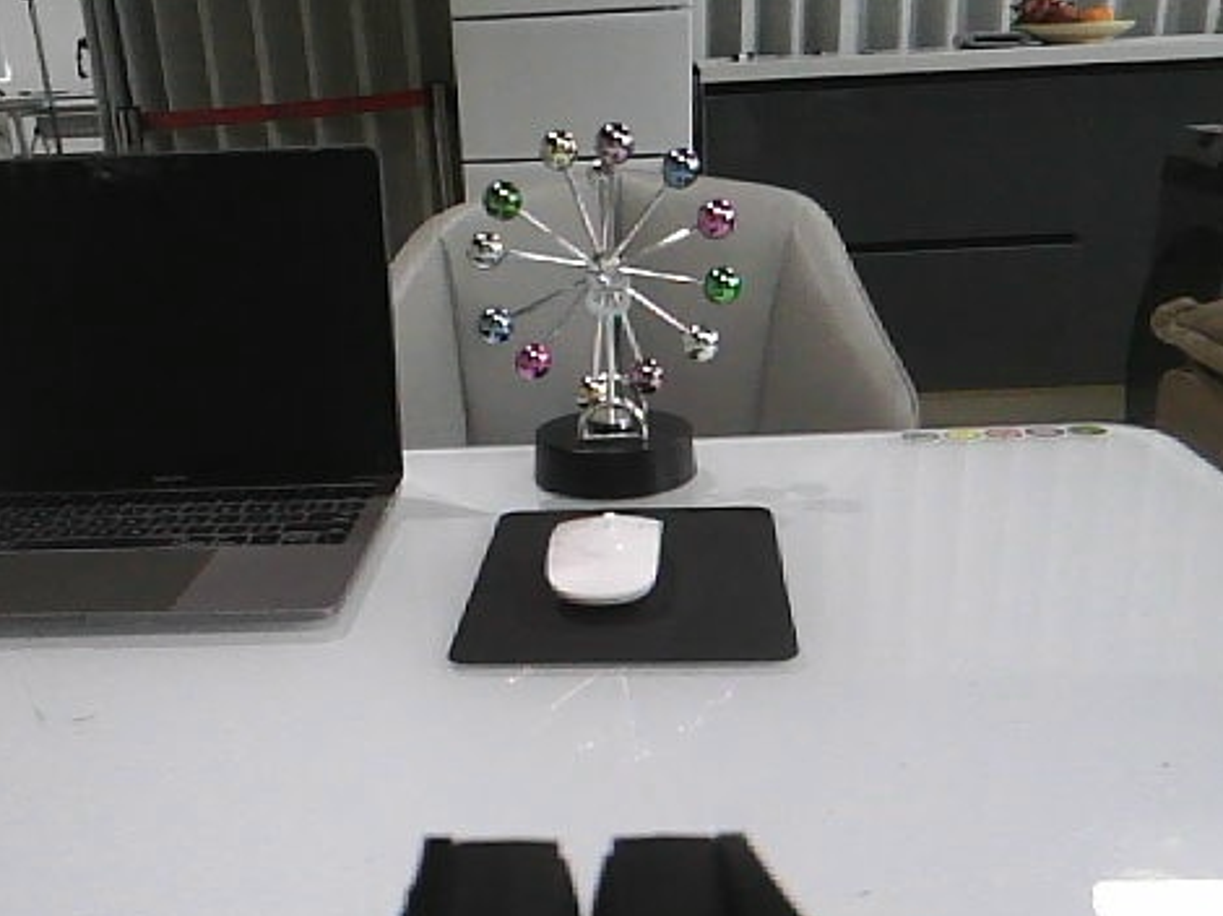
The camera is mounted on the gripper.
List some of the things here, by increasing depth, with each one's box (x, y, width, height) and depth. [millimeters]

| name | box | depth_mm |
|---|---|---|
| white computer mouse | [544, 513, 120, 93] | 646 |
| black mouse pad | [450, 507, 346, 157] | 655 |
| colorful ball sculpture | [468, 122, 276, 318] | 774 |
| gray chair | [393, 164, 526, 284] | 985 |

